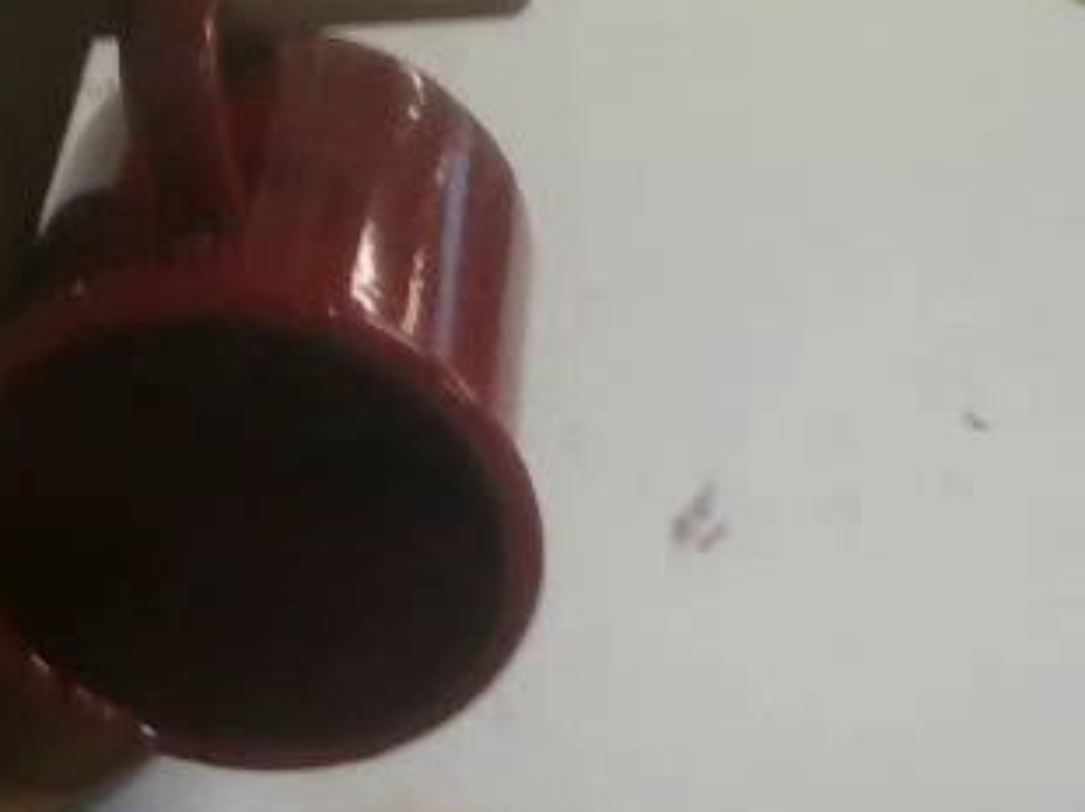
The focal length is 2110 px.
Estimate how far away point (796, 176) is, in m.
0.60
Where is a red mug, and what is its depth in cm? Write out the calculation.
Position in the image: (225, 509)
Opposite edges: (137, 731), (423, 77)
Span in pixels = √((423 - 137)² + (731 - 77)²) = 714 px
Real span ≈ 12.0 cm
Distance from the camera = focal length × real span / span in pixels = 2110 × 12.0 / 714 = 35.5 cm
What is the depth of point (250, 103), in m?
0.34
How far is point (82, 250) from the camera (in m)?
0.33
